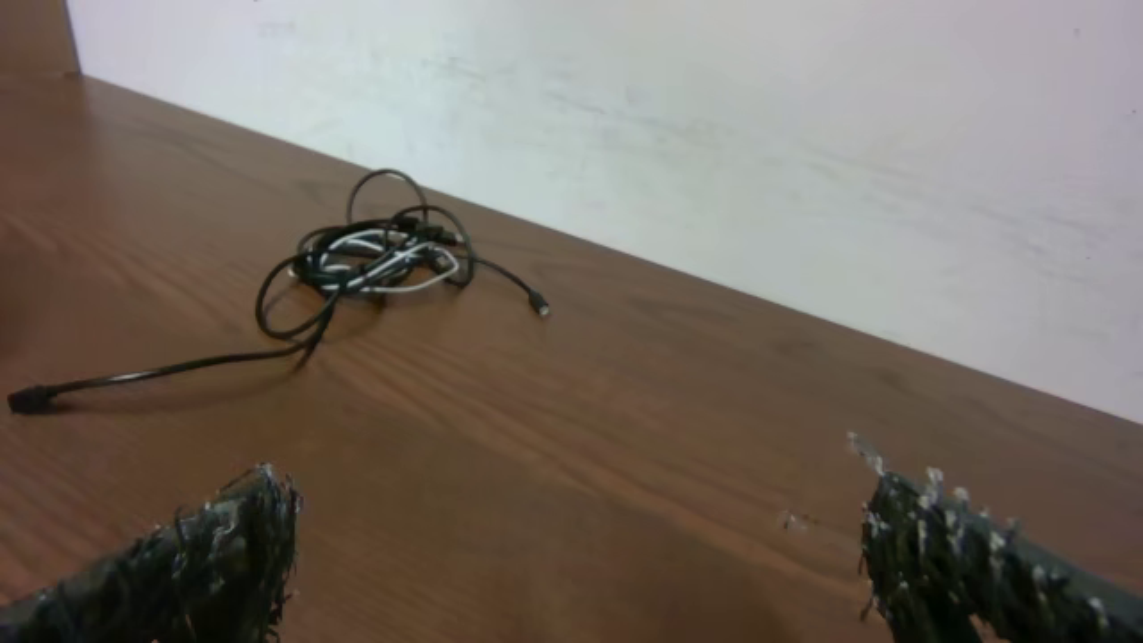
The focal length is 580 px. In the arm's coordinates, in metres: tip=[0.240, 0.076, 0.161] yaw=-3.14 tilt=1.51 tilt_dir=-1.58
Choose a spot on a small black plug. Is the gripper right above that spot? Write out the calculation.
Small black plug: pixel (29, 400)
Where the gripper would land: below the image
Error right in the image ≈ -0.272 m
Error up in the image ≈ 0.183 m
Image right, in the arm's axes = (cos(yaw), sin(yaw)) = (cos(-3.14), sin(-3.14)) = (-1.000, -0.002)
Image up, in the arm's axes = (-sin(yaw), cos(yaw)) = (0.002, -1.000)
Move = error right · image right + error up · image up = -0.272 · (-1.000, -0.002) + 0.183 · (0.002, -1.000) = (0.272, -0.182) m
New position = tip + move = (0.240, 0.076) + (0.272, -0.182) = (0.512, -0.106) m
Length of the move = √(0.272² + (-0.182)²) = 0.327 m
Lined up (within 0.02 m)? 0.327 ≥ 0.02, so no
